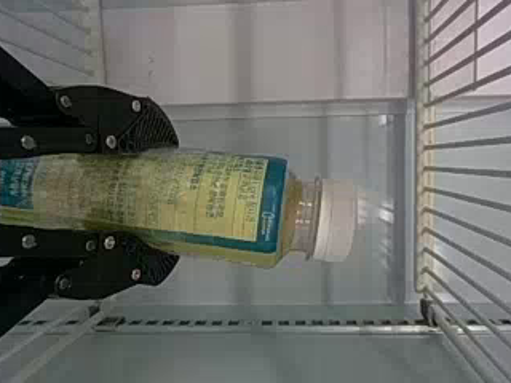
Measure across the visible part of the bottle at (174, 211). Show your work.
Physical size ≈ 4.7 cm
Endpoints: (171, 251), (181, 148)
Apparent size = √((181 − 171)² + (251 − 148)²) = 103 px
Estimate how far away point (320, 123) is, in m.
0.319
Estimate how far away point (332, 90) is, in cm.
30.0
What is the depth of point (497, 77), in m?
0.181
